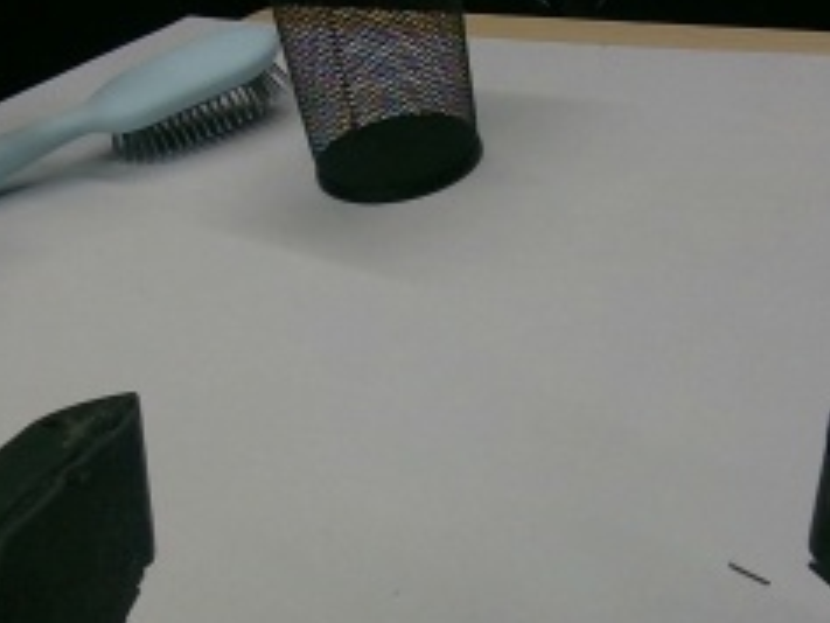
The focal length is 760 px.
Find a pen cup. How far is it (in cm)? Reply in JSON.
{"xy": [369, 15], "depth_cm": 29.6}
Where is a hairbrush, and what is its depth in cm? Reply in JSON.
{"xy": [204, 89], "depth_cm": 41.8}
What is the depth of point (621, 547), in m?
0.193
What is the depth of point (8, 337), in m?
0.319
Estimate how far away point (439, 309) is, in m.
0.282
